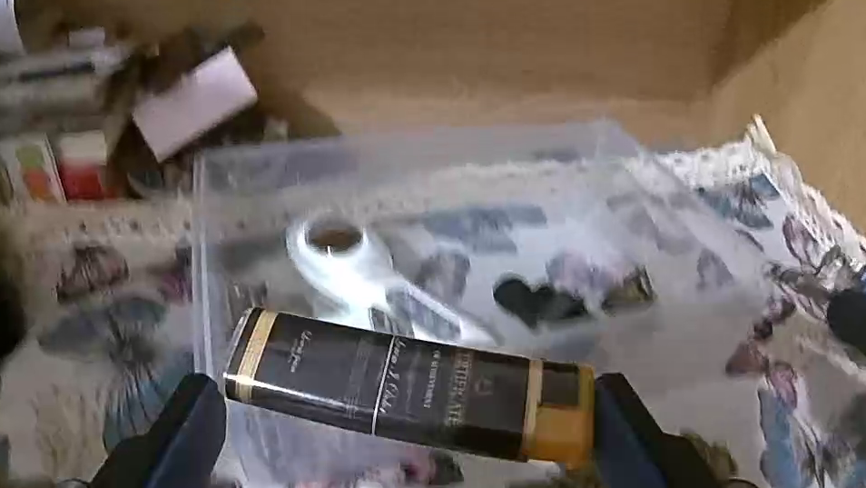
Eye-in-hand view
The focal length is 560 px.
<question>For a two-finger grasp, how wide is the tube?</question>
<answer>2.2 cm</answer>
<question>I'd like the distance from the camera to the tube.</question>
<answer>10.8 cm</answer>
<question>How far off is the bin from whoever took this picture?</question>
<answer>35.5 cm</answer>
